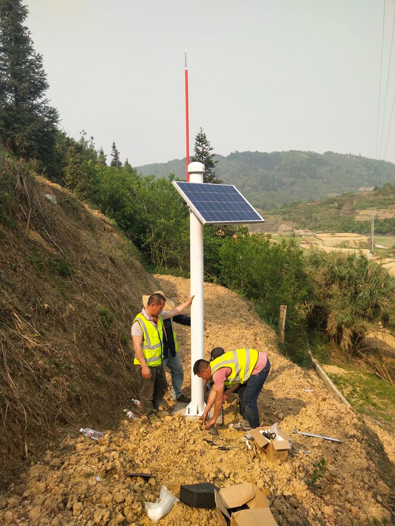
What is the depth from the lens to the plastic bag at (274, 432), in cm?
458.6
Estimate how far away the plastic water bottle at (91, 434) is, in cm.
430.1
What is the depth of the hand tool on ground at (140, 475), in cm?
368.0
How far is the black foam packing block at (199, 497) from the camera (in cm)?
334.4
